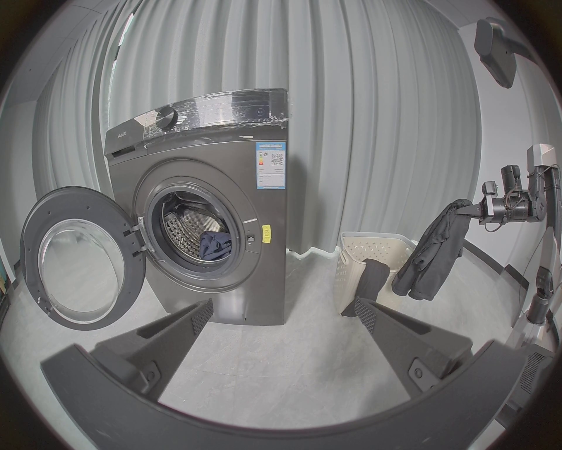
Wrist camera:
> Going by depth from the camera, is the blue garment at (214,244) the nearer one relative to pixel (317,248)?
Yes
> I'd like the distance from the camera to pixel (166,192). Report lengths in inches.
Approximately 14.1 in
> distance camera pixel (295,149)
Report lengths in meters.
Approximately 0.862 m
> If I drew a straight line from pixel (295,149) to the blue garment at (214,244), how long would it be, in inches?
Approximately 27.6 in
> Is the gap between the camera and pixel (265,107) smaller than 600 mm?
Yes
